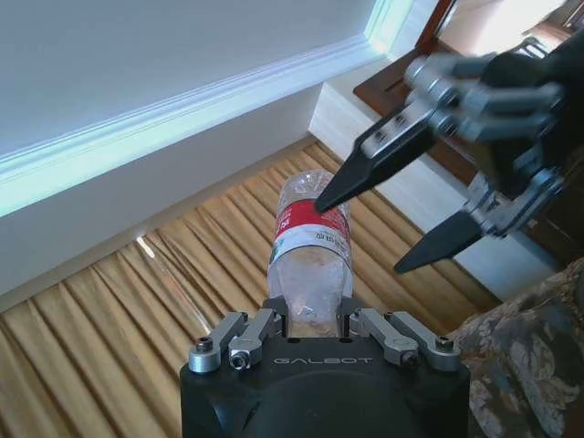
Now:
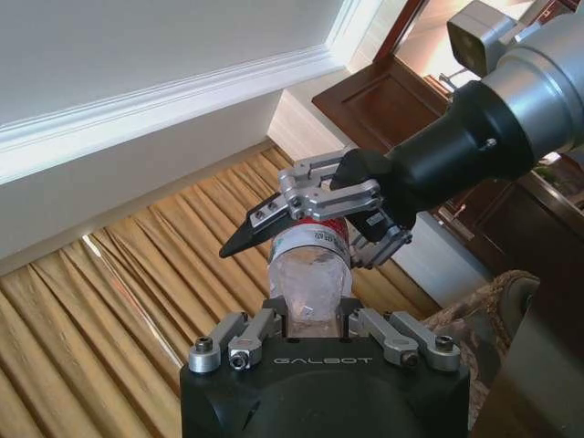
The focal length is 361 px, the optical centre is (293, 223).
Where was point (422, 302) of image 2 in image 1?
[478, 296]
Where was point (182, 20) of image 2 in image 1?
[221, 20]
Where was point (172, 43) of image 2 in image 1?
[213, 44]
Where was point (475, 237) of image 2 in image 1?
[539, 224]
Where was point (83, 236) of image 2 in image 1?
[137, 238]
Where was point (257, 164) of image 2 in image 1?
[300, 161]
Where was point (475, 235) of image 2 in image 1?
[539, 222]
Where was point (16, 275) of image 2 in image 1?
[80, 276]
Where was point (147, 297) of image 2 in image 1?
[198, 295]
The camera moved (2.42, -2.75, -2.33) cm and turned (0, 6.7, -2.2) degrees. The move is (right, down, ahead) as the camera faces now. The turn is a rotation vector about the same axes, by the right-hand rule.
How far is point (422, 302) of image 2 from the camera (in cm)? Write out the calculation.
In image 1: (478, 296)
Lens distortion: small
Without the rotation = (478, 296) rotated by (0, -6.7, 2.2) degrees = (425, 298)
Shift in y = 298 - 302 = -4 px, too small to triangulate
Depth by eye ~ 276.3 cm
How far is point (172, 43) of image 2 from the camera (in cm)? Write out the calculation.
In image 1: (213, 44)
Lens distortion: small
Without the rotation = (213, 44) rotated by (0, -6.7, 2.2) degrees = (175, 34)
Shift in y = 34 - 43 = -9 px, too small to triangulate
Depth by eye ~ 177.9 cm
